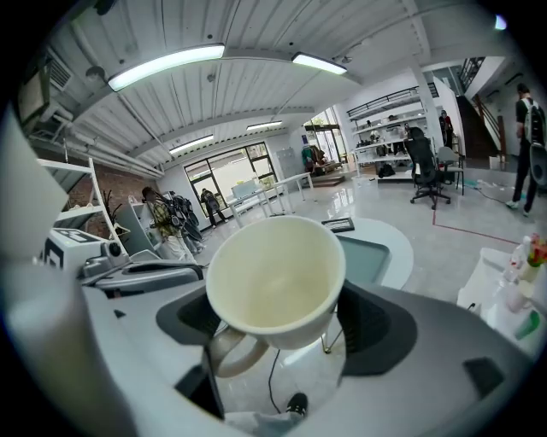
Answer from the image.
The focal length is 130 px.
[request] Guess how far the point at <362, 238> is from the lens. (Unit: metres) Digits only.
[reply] 0.446
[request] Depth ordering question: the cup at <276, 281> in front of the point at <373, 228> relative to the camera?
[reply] yes
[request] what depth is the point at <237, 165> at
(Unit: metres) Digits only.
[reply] 4.755
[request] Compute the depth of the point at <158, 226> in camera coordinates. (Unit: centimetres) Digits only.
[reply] 165.9
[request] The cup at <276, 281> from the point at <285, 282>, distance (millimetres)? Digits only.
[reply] 8
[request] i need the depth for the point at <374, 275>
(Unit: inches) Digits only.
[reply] 11.3
